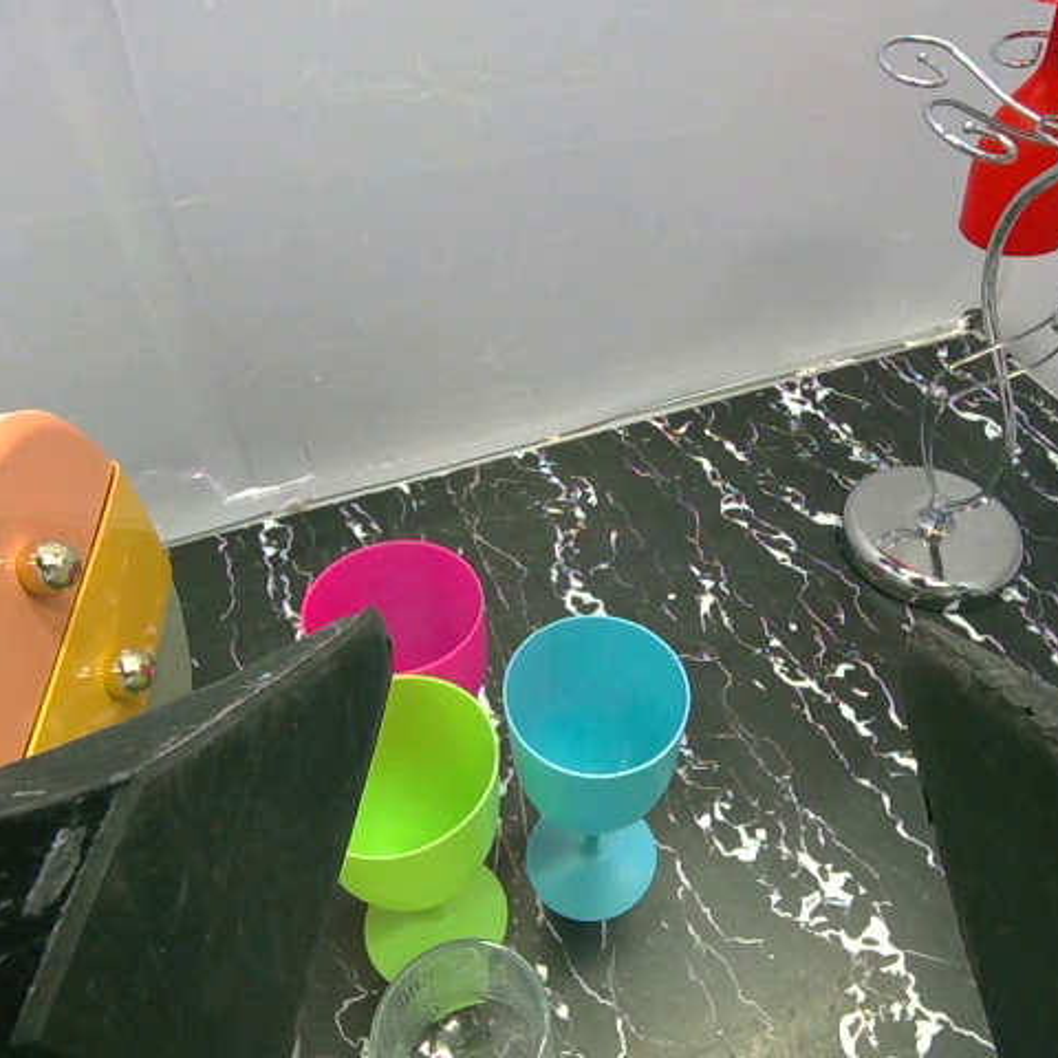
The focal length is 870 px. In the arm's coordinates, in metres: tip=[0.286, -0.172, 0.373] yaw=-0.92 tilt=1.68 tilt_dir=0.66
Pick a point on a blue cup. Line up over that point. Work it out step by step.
Blue cup: pixel (596, 688)
Where the gripper would land: below the picture
Offset right in the picture ≈ -0.007 m
Offset up in the picture ≈ 0.162 m
Picture right, in the arm's axes = (cos(yaw), sin(yaw)) = (cos(-0.92), sin(-0.92)) = (0.606, -0.796)
Picture up, in the arm's axes = (-sin(yaw), cos(yaw)) = (0.796, 0.606)
Move = offset right × picture right + offset up × picture up = -0.007 × (0.606, -0.796) + 0.162 × (0.796, 0.606) = (0.125, 0.104) m
Target = tip + move = (0.286, -0.172) + (0.125, 0.104) = (0.411, -0.068) m
Length of the move = √(0.125² + 0.104²) = 0.163 m
Lined up to begin with (within 0.02 m)? 0.163 ≥ 0.02, so no
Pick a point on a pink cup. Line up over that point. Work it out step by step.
Pink cup: pixel (419, 585)
Where the gripper would land: below the picture
Offset right in the picture ≈ -0.100 m
Offset up in the picture ≈ 0.206 m
Picture right, in the arm's axes = (cos(yaw), sin(yaw)) = (cos(-0.92), sin(-0.92)) = (0.606, -0.796)
Picture up, in the arm's axes = (-sin(yaw), cos(yaw)) = (0.796, 0.606)
Move = offset right × picture right + offset up × picture up = -0.100 × (0.606, -0.796) + 0.206 × (0.796, 0.606) = (0.103, 0.204) m
Target = tip + move = (0.286, -0.172) + (0.103, 0.204) = (0.389, 0.032) m
Length of the move = √(0.103² + 0.204²) = 0.229 m
Lined up to begin with (within 0.02 m)? 0.229 ≥ 0.02, so no
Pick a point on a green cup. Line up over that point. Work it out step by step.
Green cup: pixel (415, 750)
Where the gripper would land: below the picture
Offset right in the picture ≈ -0.085 m
Offset up in the picture ≈ 0.115 m
Picture right, in the arm's axes = (cos(yaw), sin(yaw)) = (cos(-0.92), sin(-0.92)) = (0.606, -0.796)
Picture up, in the arm's axes = (-sin(yaw), cos(yaw)) = (0.796, 0.606)
Move = offset right × picture right + offset up × picture up = -0.085 × (0.606, -0.796) + 0.115 × (0.796, 0.606) = (0.040, 0.137) m
Target = tip + move = (0.286, -0.172) + (0.040, 0.137) = (0.326, -0.035) m
Length of the move = √(0.040² + 0.137²) = 0.143 m
Lined up to begin with (within 0.02 m)? 0.143 ≥ 0.02, so no
